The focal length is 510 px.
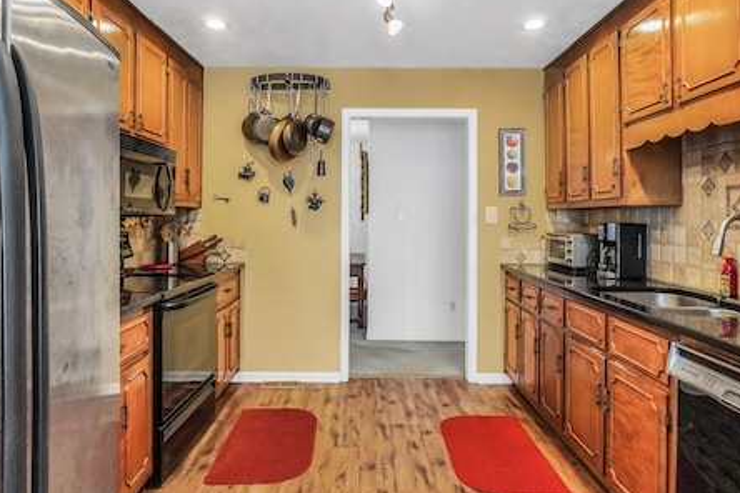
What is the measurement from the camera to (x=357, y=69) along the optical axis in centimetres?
384

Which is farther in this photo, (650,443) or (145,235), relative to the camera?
(145,235)

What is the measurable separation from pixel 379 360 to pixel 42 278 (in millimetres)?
4045

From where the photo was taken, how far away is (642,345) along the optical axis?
6.44 feet

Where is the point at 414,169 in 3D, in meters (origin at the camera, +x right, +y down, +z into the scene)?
(0.47, -0.83, 5.36)

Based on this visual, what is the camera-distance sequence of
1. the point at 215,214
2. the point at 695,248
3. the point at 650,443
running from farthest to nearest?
the point at 215,214 > the point at 695,248 > the point at 650,443

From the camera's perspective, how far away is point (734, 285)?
7.53 ft

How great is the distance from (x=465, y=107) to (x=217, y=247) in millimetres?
2192

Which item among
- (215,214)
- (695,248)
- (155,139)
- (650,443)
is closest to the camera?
(650,443)

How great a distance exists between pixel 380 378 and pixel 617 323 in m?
2.22

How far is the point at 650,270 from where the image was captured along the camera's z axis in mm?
2994

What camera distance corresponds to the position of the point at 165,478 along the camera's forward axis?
8.15 ft

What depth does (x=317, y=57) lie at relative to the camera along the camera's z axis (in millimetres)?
3602

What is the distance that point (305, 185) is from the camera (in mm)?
3895

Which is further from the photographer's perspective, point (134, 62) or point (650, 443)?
point (134, 62)

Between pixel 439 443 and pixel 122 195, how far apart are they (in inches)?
83.3

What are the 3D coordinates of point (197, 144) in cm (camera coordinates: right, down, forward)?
(-130, -78, 380)

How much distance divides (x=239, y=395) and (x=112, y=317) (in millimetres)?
2854

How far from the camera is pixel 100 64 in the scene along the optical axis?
0.95 m

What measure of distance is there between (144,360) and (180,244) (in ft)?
5.79

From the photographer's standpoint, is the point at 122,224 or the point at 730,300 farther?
the point at 122,224

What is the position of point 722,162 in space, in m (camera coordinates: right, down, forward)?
(1.69, -0.41, 2.40)

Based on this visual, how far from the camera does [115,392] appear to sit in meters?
1.05
